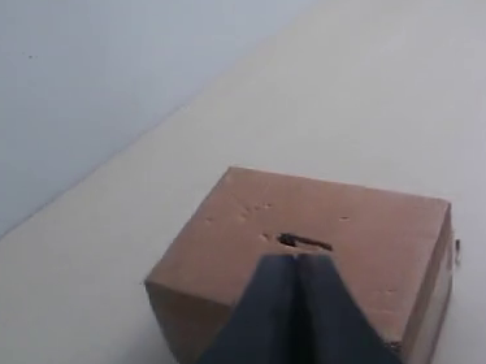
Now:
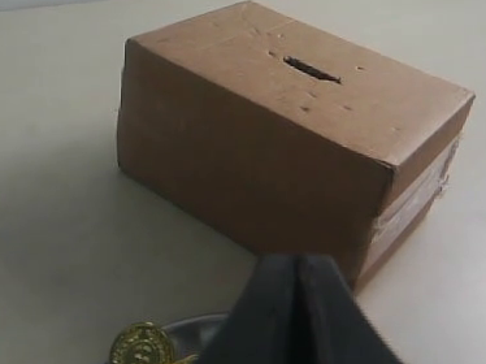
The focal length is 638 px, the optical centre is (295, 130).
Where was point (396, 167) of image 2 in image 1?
[401, 342]
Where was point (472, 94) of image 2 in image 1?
[447, 203]
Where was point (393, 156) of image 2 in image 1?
[395, 331]
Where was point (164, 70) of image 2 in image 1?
[185, 300]
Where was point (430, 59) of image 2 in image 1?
[411, 90]
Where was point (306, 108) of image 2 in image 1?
hidden
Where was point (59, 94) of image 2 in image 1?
[107, 294]
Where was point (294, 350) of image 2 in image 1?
on the gripper
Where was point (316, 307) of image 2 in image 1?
on the gripper
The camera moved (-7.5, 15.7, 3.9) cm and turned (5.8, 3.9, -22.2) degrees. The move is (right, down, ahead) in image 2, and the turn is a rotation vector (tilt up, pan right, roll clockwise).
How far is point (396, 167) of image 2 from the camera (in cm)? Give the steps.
Match in image 1: (401, 342)
Lens distortion: small
Without the rotation = (401, 342) rotated by (-5.8, -3.9, 22.2) degrees = (258, 431)
Disparity in y = 431 - 167 = 264 px
Pixels from centre = 431 - 130 = 301 px
Depth = (focal length * move down - pixels from centre * move ahead) / disparity = (638 * 15.7 - 301 * 3.9) / 264 = (10016.6 - 1173.9) / 264 = 8842.7 / 264 = 33.5 cm
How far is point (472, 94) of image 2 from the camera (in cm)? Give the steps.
Match in image 1: (447, 203)
Lens distortion: small
Without the rotation = (447, 203) rotated by (-5.8, -3.9, 22.2) degrees = (354, 311)
Disparity in y = 311 - 94 = 217 px
Pixels from centre = 311 - 130 = 181 px
Depth = (focal length * move down - pixels from centre * move ahead) / disparity = (638 * 15.7 - 181 * 3.9) / 217 = (10016.6 - 705.9) / 217 = 9310.7 / 217 = 42.9 cm
